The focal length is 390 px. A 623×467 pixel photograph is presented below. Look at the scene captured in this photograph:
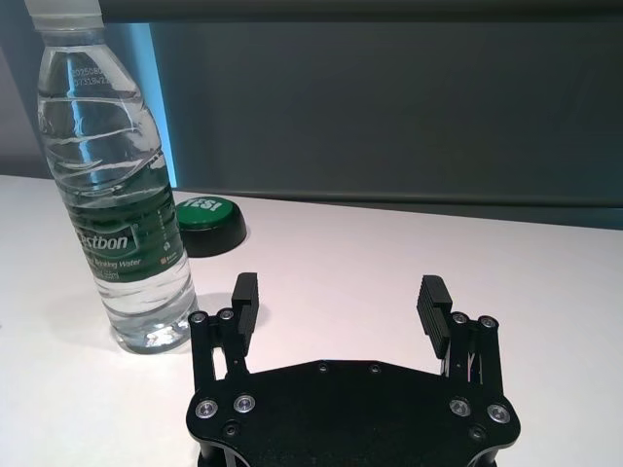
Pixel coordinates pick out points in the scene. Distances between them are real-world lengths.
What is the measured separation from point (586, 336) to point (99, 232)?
345 mm

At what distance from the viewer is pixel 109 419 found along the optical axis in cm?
23.1

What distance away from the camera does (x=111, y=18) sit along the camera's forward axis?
623 millimetres

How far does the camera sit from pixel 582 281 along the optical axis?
0.34 meters

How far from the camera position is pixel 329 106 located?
0.76m

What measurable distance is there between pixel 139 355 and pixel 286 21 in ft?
1.89

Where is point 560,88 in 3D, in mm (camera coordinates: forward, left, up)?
(702, -456, 277)

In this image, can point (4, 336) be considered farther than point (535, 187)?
No

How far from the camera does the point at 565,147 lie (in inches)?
29.78

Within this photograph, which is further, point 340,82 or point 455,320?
point 340,82

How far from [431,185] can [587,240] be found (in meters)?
0.43

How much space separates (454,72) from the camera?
0.70 meters

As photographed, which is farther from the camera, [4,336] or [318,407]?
[4,336]

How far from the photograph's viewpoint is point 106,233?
0.22m

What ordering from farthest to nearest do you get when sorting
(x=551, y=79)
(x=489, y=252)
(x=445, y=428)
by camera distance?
(x=551, y=79), (x=489, y=252), (x=445, y=428)

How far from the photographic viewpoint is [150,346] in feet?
0.89

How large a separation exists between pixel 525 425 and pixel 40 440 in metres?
0.28

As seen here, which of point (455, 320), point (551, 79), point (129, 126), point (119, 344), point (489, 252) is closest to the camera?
point (455, 320)

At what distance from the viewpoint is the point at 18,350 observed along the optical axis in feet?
0.92

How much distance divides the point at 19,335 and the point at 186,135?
0.73 metres

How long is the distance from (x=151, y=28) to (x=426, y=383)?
93.9 cm

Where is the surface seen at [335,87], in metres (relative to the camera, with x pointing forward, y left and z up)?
(0.743, -0.042, 0.293)

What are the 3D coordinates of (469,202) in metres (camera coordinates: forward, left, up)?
(0.832, -0.339, 0.076)
